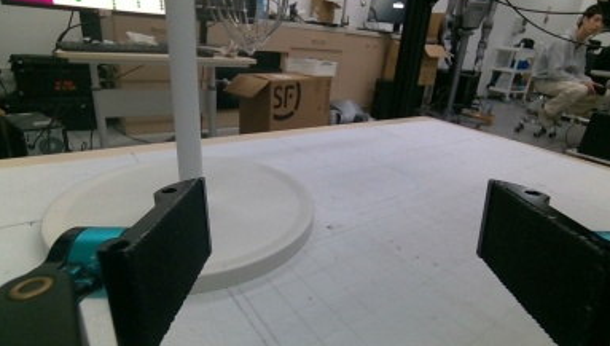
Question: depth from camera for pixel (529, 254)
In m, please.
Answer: 0.081 meters

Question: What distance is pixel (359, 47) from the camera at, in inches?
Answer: 121.0 inches

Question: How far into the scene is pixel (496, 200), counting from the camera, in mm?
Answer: 96 millimeters

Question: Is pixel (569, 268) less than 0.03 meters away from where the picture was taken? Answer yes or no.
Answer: No

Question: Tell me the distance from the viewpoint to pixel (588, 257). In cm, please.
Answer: 6.3 centimeters

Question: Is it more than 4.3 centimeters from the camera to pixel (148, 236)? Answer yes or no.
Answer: Yes

